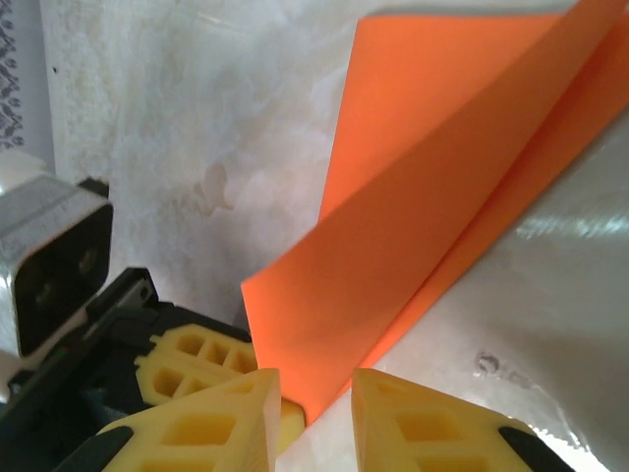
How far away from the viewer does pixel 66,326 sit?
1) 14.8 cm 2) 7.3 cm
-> 1) 14.8 cm
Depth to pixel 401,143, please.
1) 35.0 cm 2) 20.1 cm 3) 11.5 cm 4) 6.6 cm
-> 3) 11.5 cm
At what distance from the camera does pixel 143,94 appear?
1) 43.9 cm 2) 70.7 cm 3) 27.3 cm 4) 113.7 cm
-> 3) 27.3 cm
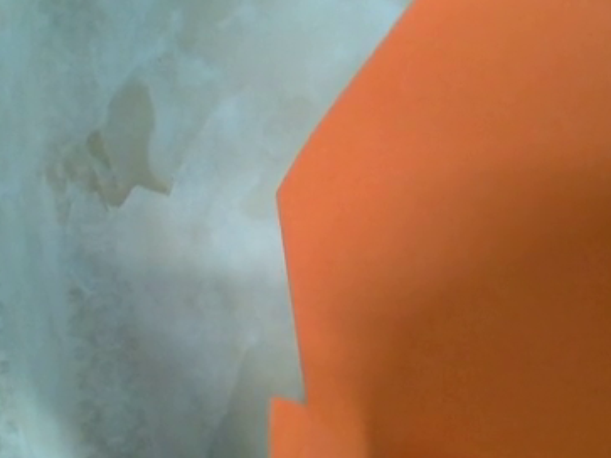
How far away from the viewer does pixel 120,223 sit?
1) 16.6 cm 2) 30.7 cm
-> 1) 16.6 cm
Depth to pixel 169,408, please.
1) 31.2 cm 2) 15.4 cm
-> 2) 15.4 cm
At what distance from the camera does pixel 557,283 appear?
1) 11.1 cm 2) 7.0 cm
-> 2) 7.0 cm
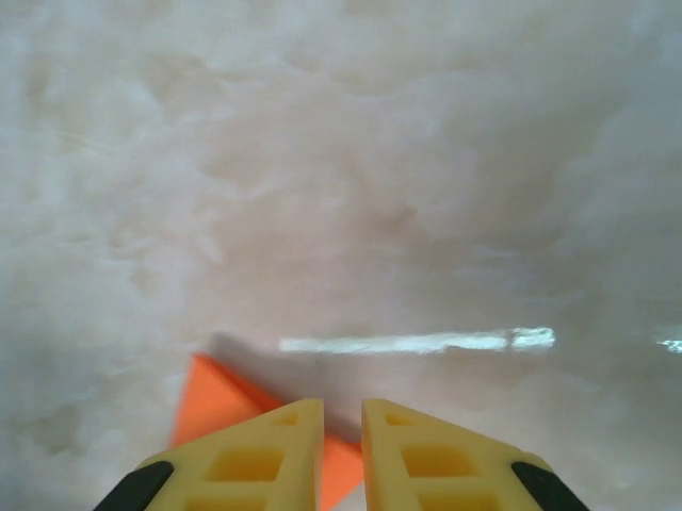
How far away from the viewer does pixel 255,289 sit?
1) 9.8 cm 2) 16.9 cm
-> 2) 16.9 cm
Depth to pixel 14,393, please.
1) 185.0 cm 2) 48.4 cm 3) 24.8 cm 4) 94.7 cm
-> 3) 24.8 cm
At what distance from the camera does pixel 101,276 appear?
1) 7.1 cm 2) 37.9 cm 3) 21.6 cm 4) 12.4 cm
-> 3) 21.6 cm
